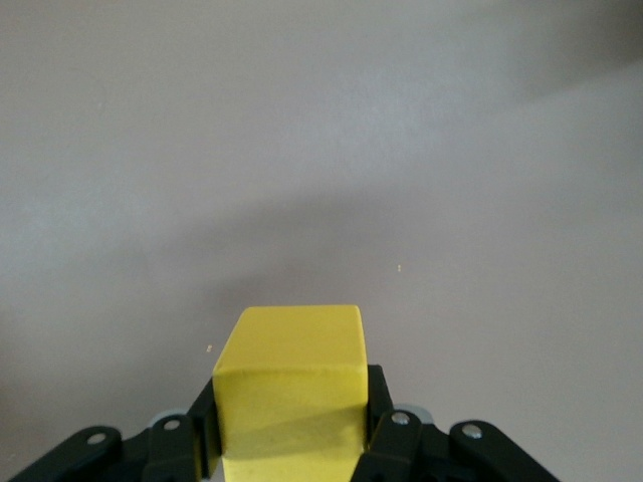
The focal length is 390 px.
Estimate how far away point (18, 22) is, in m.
0.41
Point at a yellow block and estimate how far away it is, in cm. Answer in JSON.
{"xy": [291, 379], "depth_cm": 12.0}
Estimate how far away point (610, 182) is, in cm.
42.0
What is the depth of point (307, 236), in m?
0.44
